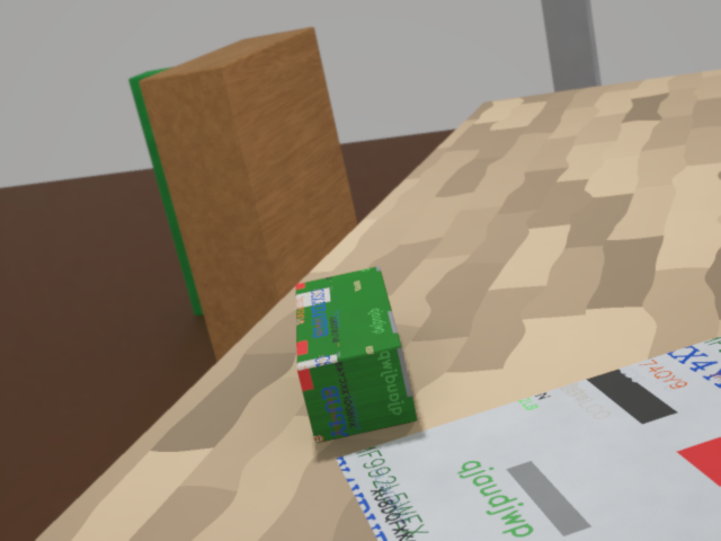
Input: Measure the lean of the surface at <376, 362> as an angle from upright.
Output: Roughly 0 deg.
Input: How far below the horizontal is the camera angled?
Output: Roughly 19 deg.
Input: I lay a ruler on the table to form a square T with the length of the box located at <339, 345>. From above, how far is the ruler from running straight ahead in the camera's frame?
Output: Roughly 86 deg.
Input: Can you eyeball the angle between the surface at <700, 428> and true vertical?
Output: Roughly 90 deg.
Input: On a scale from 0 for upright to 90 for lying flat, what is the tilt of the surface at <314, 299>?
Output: Roughly 90 deg.
